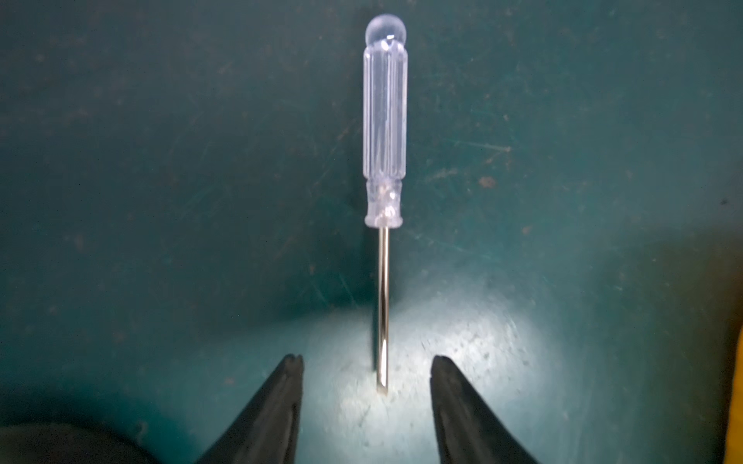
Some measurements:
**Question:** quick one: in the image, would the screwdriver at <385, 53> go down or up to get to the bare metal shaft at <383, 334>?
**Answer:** Down

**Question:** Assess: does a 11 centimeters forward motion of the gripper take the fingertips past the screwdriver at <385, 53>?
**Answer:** Yes

